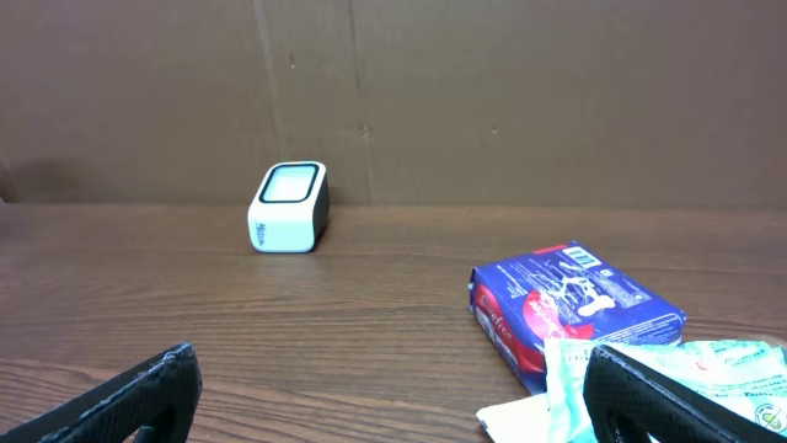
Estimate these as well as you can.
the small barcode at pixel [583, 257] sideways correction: 17.0 centimetres to the right
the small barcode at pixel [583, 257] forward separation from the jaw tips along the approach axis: 23.6 centimetres
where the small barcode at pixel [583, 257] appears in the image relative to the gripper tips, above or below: above
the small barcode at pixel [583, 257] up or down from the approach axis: down
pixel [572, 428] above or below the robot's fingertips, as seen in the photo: below
